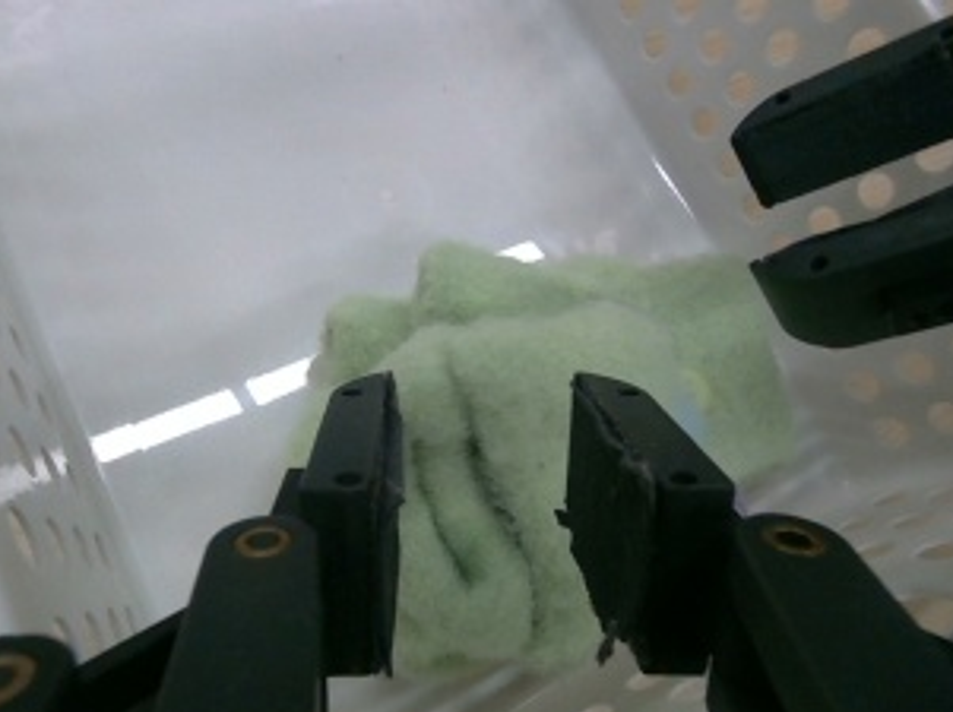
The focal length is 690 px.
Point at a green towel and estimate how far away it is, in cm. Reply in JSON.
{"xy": [470, 416], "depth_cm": 10.4}
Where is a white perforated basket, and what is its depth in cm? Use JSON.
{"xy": [106, 181], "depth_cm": 17.5}
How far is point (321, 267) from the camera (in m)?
0.18
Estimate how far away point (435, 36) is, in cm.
21.7
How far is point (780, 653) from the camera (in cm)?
5.5
